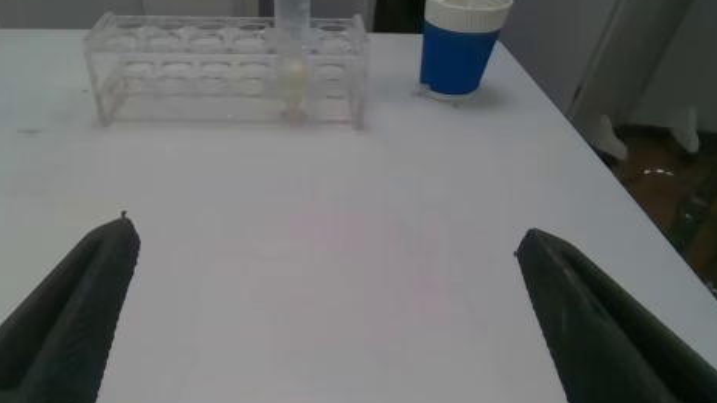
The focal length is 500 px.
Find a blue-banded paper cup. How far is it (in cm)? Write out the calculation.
Position in the image: (466, 10)
Edges: (422, 39), (493, 44)
Size in pixels = sqrt((493 - 422)^2 + (44 - 39)^2) = 71 px
True size ≈ 6.4 cm
Distance = focal length * true size / size in pixels = 500 * 6.4 / 71 = 45.1 cm
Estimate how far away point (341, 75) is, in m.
0.454
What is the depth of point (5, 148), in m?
0.425
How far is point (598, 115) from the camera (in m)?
1.626
